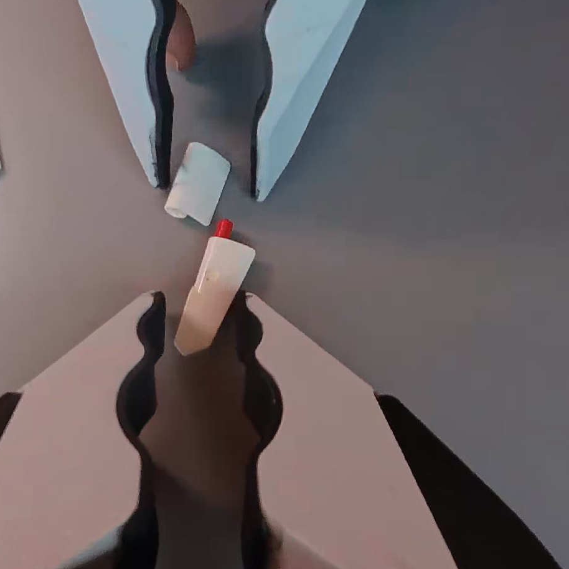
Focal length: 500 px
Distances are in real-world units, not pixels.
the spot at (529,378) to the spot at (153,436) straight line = 11.0 centimetres.
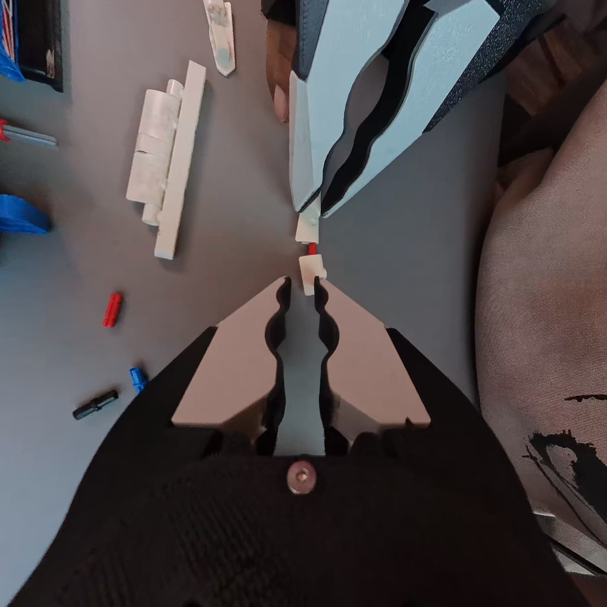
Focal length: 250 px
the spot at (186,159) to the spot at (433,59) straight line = 11.5 centimetres.
